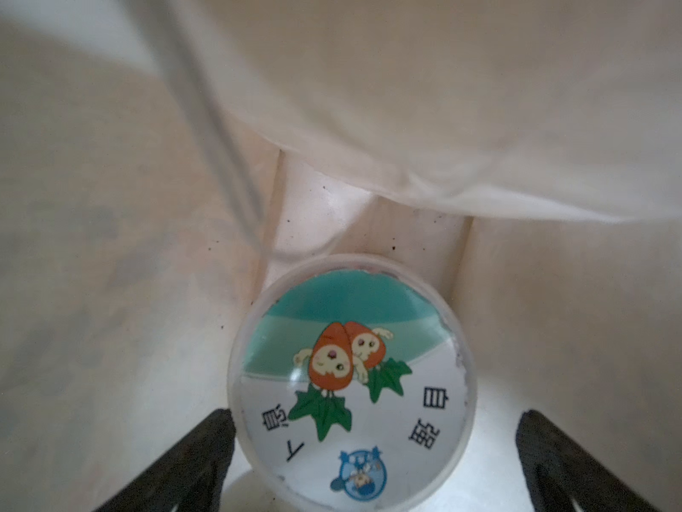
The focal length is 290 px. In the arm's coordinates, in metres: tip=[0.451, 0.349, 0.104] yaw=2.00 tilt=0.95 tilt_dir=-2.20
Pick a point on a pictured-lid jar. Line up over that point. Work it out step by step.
Pictured-lid jar: pixel (353, 382)
Going straight down, the gripper lands at: (374, 421)
Error right in the image ~ -0.005 m
Error up in the image ~ 0.011 m
Image right, in the arm's axes = (cos(yaw), sin(yaw)) = (cos(2.00), sin(2.00)) = (-0.416, 0.909)
Image up, in the arm's axes = (-sin(yaw), cos(yaw)) = (-0.909, -0.416)
Move = error right * image right + error up * image up = -0.005 * (-0.416, 0.909) + 0.011 * (-0.909, -0.416) = (-0.008, -0.009) m
New position = tip + move = (0.451, 0.349) + (-0.008, -0.009) = (0.443, 0.340) m
Length of the move = sqrt((-0.008)**2 + (-0.009)**2) = 0.012 m
Lined up to begin with (within 0.02 m)? 0.012 < 0.02, so yes
